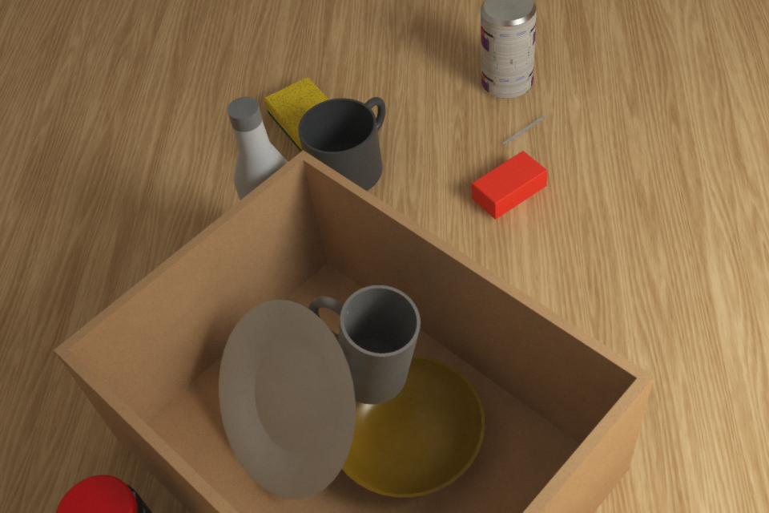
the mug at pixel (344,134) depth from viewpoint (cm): 113
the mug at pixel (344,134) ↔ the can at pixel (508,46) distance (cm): 22
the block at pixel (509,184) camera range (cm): 104
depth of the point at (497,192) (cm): 103
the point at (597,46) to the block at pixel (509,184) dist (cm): 30
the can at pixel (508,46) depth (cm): 110
